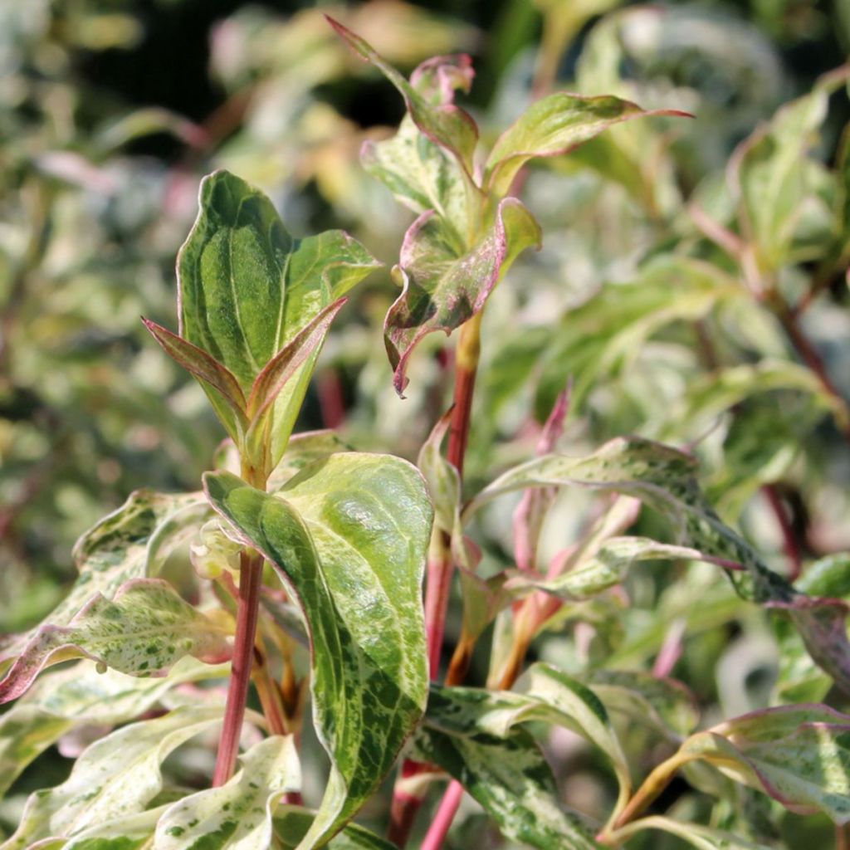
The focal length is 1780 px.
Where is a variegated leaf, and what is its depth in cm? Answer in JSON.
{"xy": [451, 278], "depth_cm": 32.9}
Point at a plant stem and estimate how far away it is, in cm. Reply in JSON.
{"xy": [240, 664], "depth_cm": 33.2}
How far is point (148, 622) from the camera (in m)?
0.336
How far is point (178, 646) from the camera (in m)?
0.342
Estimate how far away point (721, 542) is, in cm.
37.2
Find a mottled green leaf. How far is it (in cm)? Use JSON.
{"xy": [259, 288], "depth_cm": 35.0}
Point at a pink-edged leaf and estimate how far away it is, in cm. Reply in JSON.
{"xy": [556, 131], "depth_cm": 35.0}
